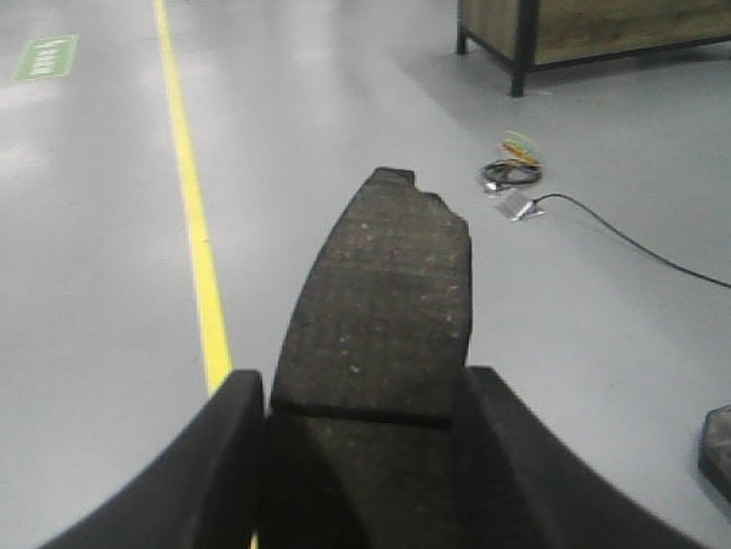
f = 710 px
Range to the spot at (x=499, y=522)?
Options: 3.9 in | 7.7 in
3.9 in

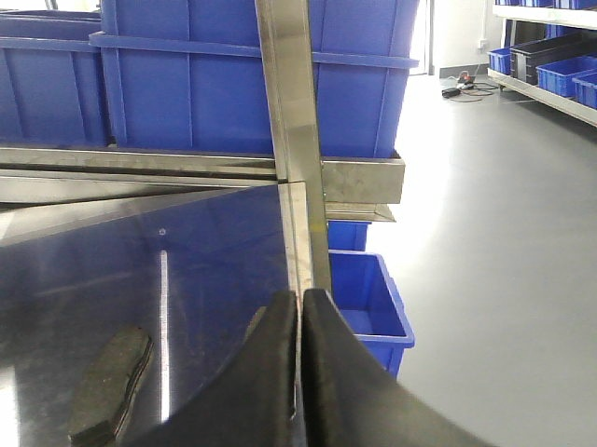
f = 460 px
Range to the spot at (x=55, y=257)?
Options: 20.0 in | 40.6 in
20.0 in

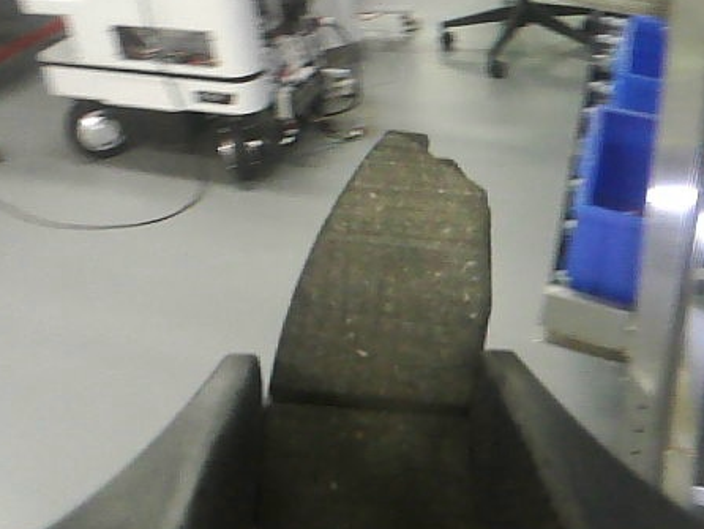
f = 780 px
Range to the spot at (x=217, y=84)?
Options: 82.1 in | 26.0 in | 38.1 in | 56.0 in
82.1 in

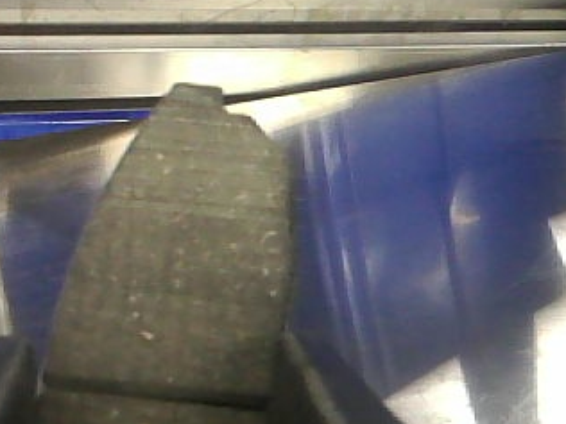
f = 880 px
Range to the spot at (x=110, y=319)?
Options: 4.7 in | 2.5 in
4.7 in

